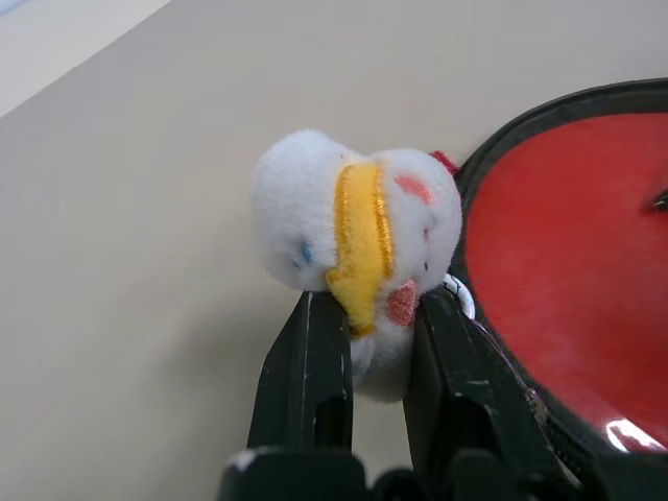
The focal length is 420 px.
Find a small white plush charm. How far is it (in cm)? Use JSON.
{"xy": [355, 235], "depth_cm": 7.3}
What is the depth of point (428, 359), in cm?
6.8
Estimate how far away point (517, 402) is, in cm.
6.2
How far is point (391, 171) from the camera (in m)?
0.080
